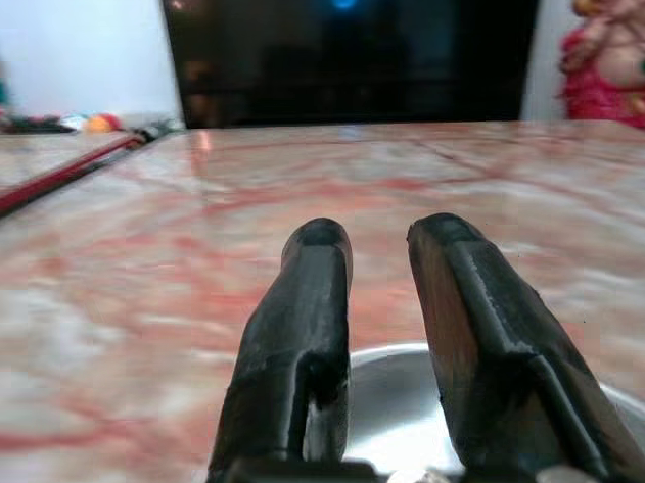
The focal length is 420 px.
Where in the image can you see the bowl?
[388, 403]

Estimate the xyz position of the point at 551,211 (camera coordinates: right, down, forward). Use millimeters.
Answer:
(234, -30, 415)

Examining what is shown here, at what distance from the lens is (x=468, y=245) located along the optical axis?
0.076m

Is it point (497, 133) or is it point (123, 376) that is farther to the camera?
point (497, 133)

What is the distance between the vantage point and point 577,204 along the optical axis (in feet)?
1.408

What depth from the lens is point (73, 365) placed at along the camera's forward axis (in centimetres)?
23.7

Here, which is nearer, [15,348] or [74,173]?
[15,348]

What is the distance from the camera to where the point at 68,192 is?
1.944 feet

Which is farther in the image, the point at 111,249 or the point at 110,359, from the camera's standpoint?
the point at 111,249

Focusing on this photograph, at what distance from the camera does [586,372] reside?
0.217 feet

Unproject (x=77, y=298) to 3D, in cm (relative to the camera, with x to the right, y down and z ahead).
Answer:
(-18.4, 4.3, 30.5)

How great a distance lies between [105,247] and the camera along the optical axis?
1.280ft

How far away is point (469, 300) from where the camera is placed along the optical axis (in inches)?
2.56

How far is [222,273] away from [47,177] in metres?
0.543

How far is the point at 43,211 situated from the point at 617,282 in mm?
605

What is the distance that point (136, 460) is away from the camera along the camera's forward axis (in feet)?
0.582

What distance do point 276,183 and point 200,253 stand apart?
0.214 m

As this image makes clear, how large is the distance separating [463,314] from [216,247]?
0.331m
